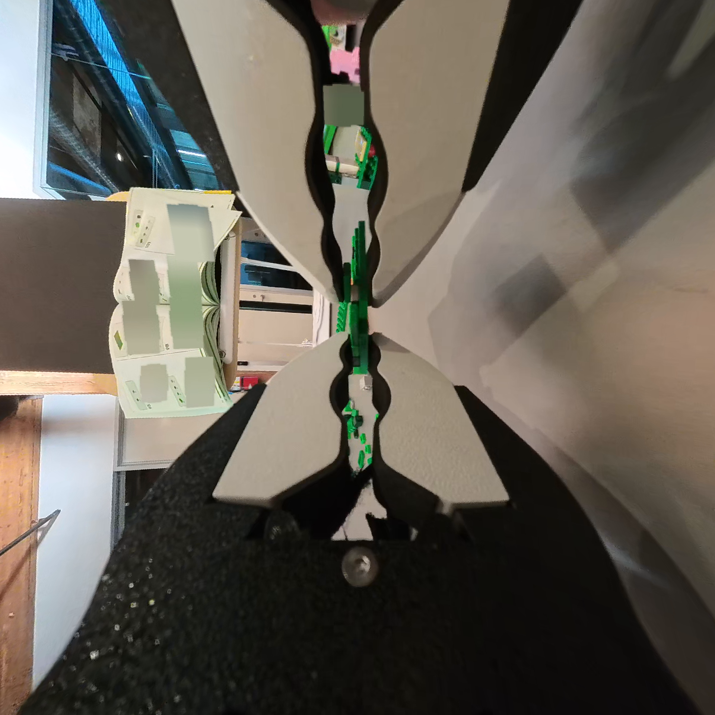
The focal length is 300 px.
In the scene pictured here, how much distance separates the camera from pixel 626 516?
0.276 ft

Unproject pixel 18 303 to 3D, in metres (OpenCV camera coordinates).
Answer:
(-0.557, -0.089, 0.493)

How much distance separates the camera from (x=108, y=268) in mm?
493

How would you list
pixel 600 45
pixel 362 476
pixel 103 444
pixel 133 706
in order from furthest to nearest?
pixel 103 444
pixel 362 476
pixel 600 45
pixel 133 706

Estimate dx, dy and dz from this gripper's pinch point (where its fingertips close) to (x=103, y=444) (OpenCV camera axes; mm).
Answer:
(-2791, 969, 3154)

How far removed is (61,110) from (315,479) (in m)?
4.829

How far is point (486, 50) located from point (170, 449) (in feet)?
14.049

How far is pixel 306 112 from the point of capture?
0.071 metres

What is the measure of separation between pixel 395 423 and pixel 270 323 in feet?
13.092

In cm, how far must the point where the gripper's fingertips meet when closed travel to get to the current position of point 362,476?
15.4

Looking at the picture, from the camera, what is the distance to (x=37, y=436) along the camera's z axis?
10.174ft

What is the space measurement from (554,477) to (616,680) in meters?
0.034

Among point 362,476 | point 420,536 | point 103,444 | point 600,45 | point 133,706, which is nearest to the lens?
point 133,706

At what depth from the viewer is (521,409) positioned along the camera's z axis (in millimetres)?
120

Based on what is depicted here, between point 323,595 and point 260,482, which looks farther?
point 260,482

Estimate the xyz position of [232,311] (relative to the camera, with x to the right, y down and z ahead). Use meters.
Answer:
(-0.203, -0.074, 0.489)

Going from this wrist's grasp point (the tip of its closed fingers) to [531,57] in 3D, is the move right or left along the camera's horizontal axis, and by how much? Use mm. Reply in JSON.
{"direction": "right", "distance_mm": 35}

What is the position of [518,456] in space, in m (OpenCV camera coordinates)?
(0.039, 0.024, 0.073)

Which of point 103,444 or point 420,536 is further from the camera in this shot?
point 103,444

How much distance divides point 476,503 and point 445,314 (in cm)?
12.6

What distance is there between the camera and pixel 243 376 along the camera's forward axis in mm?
2416

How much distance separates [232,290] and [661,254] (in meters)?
0.502

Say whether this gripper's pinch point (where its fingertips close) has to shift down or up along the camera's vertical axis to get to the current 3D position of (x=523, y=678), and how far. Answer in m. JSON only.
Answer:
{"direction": "down", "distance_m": 0.051}

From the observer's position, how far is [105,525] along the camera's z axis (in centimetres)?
328.5

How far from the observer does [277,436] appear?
3.06 inches

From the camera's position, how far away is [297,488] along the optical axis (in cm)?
6.5

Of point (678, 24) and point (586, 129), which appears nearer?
point (678, 24)
